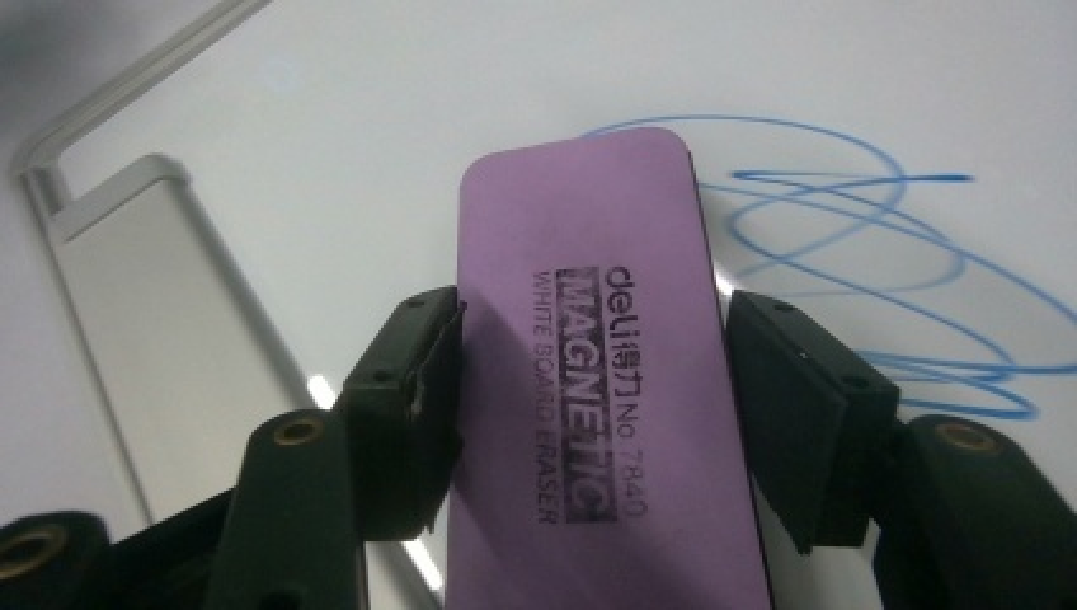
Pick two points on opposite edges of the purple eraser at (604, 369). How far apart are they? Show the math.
True span: about 4.1 cm
Edge pixels: (466, 369), (727, 369)
Apparent span = 727 - 466 = 261 px
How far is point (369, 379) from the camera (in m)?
0.07
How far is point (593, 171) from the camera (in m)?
0.10
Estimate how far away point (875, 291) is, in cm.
12.3
